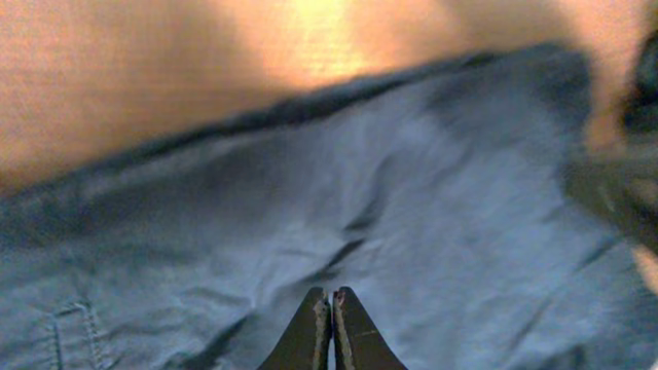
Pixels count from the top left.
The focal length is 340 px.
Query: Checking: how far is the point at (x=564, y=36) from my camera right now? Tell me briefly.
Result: Depth: 31.7 cm.
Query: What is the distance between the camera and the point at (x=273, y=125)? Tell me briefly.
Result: 20.0 cm from the camera.
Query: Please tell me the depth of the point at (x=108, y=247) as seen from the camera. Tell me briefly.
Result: Roughly 16.0 cm.
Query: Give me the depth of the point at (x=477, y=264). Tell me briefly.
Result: About 24.8 cm from the camera.
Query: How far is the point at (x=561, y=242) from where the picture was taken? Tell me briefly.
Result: Close to 28.6 cm.
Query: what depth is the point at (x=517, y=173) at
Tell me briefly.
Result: Around 27.3 cm.
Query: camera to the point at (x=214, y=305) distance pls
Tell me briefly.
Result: Looks like 17.7 cm.
